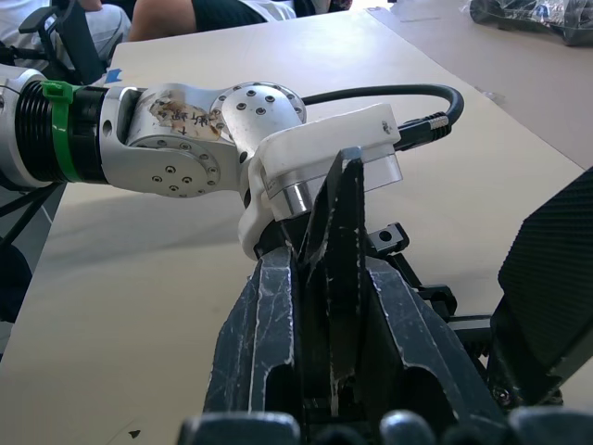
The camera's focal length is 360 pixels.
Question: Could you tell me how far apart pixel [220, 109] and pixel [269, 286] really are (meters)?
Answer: Roughly 0.156 meters.

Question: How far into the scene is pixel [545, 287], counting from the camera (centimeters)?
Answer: It's 7.7 centimeters away.

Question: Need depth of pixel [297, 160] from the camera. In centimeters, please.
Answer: It's about 11.6 centimeters away.

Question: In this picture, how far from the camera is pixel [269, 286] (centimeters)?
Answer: Maybe 7.1 centimeters.

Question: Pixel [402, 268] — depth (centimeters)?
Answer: About 17.5 centimeters.

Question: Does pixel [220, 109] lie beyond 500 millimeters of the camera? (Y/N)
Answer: N

